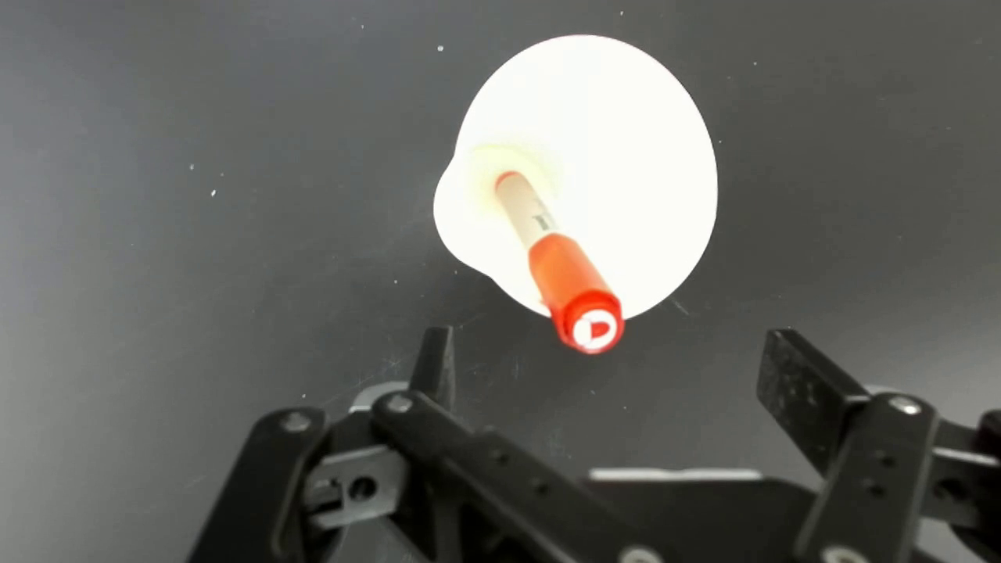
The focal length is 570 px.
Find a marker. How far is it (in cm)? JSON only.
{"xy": [579, 298], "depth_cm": 14.9}
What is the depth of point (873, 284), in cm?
36.5
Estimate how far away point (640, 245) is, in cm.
19.0
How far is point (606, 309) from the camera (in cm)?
14.6
